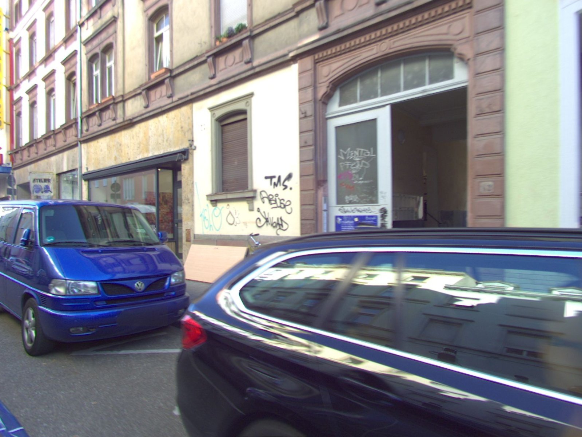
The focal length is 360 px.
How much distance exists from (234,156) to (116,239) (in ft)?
12.7

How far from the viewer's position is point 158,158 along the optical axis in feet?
32.1

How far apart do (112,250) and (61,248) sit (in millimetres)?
559

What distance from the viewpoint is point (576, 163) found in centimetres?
432

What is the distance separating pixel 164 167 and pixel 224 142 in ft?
9.11

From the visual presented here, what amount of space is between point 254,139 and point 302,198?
1.84 m

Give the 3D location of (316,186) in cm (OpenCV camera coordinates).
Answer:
(45, -56, 654)

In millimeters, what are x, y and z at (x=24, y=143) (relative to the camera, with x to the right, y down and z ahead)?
(-13710, -3766, 18040)

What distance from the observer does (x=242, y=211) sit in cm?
780

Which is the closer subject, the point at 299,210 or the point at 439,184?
the point at 299,210

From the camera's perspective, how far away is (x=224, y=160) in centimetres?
834

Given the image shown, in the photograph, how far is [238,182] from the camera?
815 centimetres

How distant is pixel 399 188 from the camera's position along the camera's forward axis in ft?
30.6

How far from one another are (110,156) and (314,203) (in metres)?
8.37

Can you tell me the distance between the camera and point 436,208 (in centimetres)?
1187

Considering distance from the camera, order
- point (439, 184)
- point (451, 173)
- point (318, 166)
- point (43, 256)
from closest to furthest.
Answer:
1. point (43, 256)
2. point (318, 166)
3. point (439, 184)
4. point (451, 173)

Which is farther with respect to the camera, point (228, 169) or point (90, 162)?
point (90, 162)

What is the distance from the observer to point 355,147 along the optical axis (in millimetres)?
7708

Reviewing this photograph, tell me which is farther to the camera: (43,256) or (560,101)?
(560,101)

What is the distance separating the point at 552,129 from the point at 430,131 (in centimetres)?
713

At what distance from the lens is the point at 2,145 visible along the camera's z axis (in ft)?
65.1

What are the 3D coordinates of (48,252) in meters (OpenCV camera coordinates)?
(-2.77, 0.38, 4.04)

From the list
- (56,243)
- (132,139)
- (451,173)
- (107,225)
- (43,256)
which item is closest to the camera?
(43,256)
